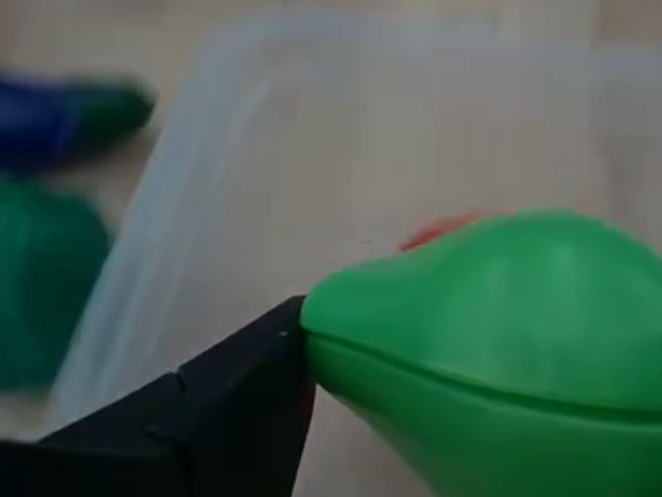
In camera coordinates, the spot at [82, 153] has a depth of 21cm.
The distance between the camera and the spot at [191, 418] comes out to 7cm.
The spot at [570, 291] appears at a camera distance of 8cm.
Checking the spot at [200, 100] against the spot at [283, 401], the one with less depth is the spot at [283, 401].
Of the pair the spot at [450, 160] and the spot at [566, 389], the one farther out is the spot at [450, 160].
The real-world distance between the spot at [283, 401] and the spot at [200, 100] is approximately 18cm.
